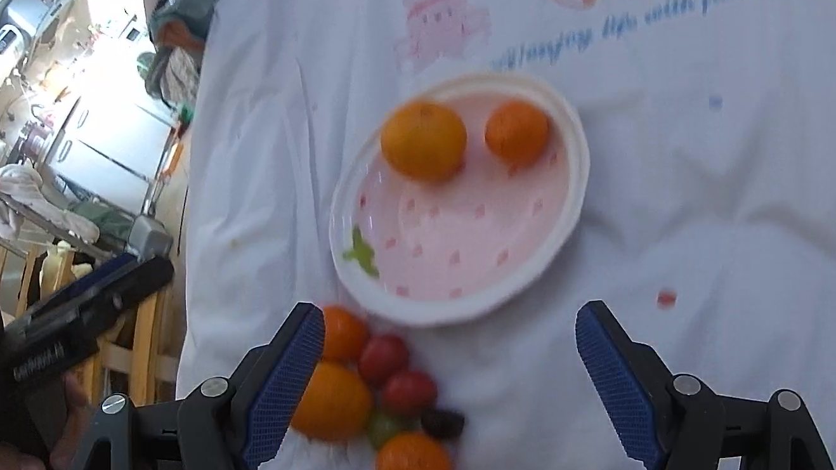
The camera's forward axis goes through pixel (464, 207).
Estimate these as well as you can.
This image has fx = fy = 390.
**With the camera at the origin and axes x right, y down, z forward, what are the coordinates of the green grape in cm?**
-4.1, 13.8, 21.0

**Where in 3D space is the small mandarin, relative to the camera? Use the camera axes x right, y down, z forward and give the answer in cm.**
4.4, -4.6, 24.9

